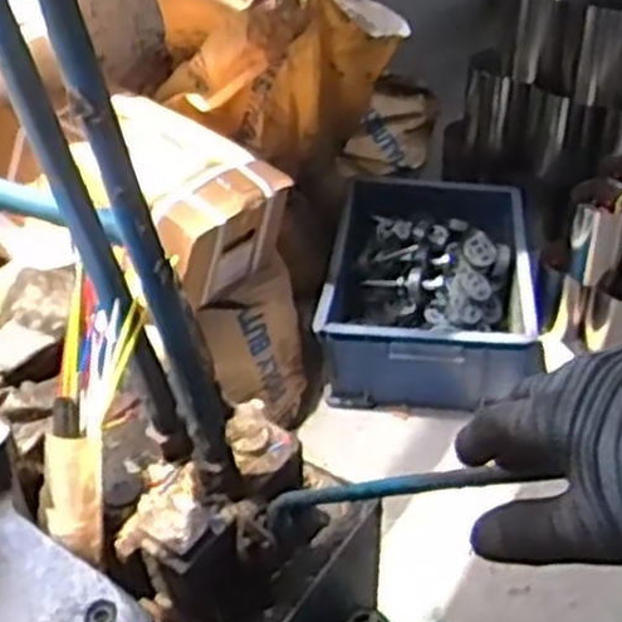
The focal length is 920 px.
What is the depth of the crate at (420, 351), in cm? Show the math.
Endpoints: (315, 308), (538, 307)
Real size ≈ 34.5 cm
Apparent size = sqrt((538 - 315)^2 + (308 - 307)^2) = 223 px
Depth = focal length * real size / apparent size = 920 * 34.5 / 223 = 142.3 cm
